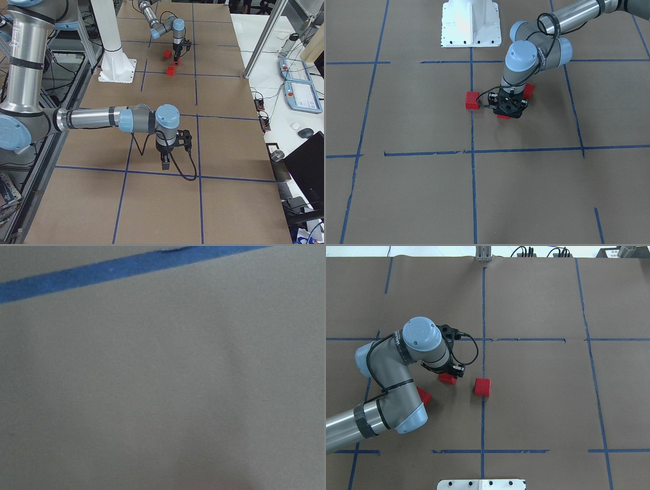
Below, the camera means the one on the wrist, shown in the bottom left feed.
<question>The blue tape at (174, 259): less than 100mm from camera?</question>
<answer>No.</answer>
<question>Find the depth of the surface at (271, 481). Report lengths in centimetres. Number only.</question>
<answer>16.2</answer>
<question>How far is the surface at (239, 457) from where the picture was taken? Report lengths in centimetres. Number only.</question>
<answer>16.3</answer>
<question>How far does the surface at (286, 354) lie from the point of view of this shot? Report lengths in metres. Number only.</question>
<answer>0.167</answer>
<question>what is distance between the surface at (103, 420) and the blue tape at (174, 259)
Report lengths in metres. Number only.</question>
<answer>0.088</answer>
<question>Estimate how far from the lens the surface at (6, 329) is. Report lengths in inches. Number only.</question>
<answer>6.8</answer>
